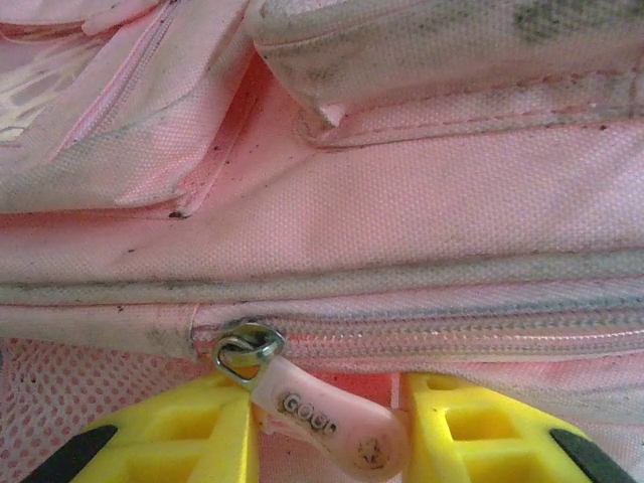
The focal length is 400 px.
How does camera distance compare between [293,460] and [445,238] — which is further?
[293,460]

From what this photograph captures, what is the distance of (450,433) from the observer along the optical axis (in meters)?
0.064

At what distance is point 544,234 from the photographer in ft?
0.224

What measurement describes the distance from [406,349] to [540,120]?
5.1 cm

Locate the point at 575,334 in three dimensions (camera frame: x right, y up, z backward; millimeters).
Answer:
(44, -16, -68)

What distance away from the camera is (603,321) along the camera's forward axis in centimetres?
6.7

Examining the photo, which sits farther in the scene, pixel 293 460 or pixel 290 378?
pixel 293 460

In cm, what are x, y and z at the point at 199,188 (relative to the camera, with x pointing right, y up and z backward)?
(-2.9, 1.3, -9.5)

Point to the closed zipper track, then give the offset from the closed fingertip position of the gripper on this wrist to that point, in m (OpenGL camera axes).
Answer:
(453, 336), offset (0.023, 0.017, 0.022)

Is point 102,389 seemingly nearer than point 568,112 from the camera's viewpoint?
No

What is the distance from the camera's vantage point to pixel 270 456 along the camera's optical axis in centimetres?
9.3

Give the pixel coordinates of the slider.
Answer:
(245, 350)

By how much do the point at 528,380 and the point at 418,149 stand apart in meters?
0.051

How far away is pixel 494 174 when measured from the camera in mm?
76

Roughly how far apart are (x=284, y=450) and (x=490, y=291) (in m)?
0.060

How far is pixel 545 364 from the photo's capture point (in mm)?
77

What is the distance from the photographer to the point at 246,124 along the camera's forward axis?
10.1 cm

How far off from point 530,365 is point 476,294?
2.0 cm

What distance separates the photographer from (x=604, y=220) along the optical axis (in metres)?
0.066
